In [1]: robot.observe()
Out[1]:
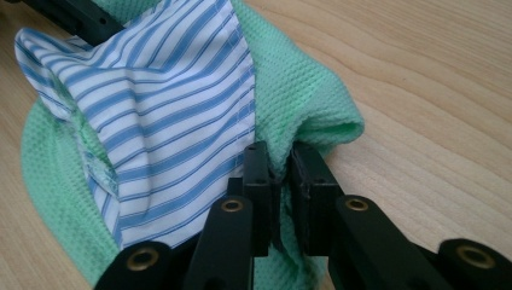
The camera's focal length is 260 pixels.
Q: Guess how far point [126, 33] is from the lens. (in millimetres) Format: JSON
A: {"estimate_mm": 122}
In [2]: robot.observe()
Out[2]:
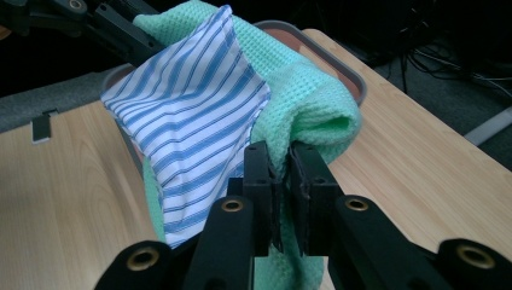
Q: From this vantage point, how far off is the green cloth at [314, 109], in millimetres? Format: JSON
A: {"estimate_mm": 102}
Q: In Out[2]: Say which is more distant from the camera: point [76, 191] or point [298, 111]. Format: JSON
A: {"estimate": "point [76, 191]"}
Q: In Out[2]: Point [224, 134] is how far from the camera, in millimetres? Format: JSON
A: {"estimate_mm": 137}
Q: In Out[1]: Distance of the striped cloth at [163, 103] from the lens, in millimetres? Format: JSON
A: {"estimate_mm": 108}
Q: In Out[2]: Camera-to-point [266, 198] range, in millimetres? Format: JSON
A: {"estimate_mm": 75}
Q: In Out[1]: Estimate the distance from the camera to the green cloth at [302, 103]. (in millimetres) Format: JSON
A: {"estimate_mm": 95}
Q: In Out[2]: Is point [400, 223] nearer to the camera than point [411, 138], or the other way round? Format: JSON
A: {"estimate": "point [400, 223]"}
